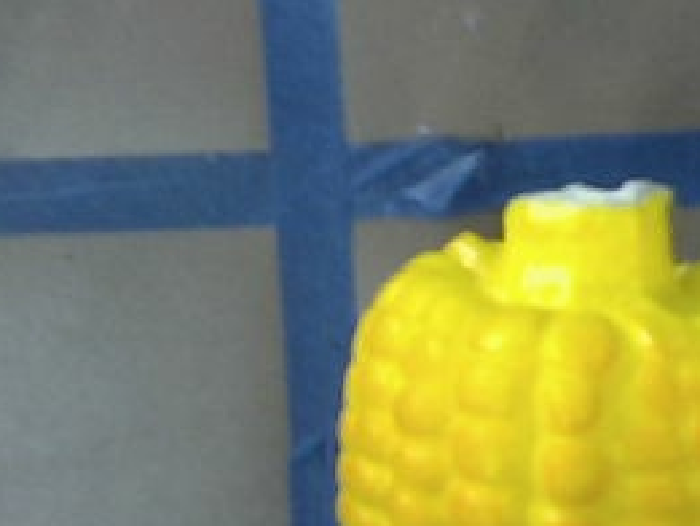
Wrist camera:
### Estimate depth: point (529, 229). I need it in centimetres. Digits only.
12.3

### What distance separates point (17, 403) from the camera, in centimetres? Digits only.
17.5

### Depth to point (288, 492), please. I need it in centimetres. Digits only.
17.3

### Guess how far point (269, 296) is from the lens. I need it in centimetres. Digits only.
16.8

### Where along the depth axis is point (280, 162), counting from the camera, in centimetres? Digits only.
16.4

### What's the distance from my viewpoint to point (556, 135), in centimetres? Digits only.
15.9

